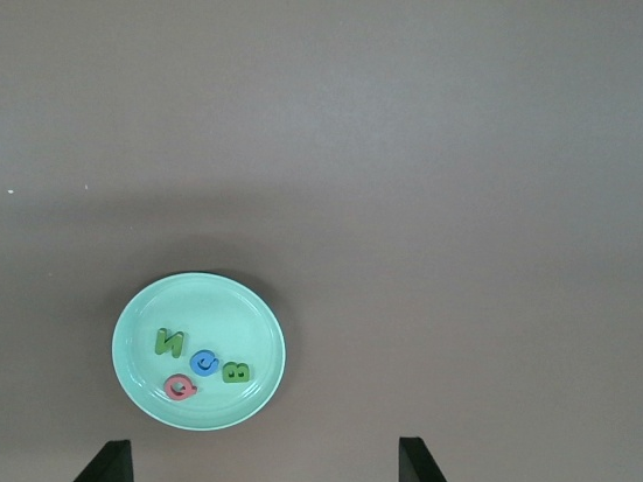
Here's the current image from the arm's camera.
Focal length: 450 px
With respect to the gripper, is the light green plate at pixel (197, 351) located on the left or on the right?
left
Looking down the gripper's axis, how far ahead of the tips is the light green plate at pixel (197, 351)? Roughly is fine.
approx. 375 millimetres
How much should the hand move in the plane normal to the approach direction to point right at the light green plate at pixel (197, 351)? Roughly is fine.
103 millimetres to the left; 68 millimetres down
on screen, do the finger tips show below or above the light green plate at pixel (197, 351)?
below
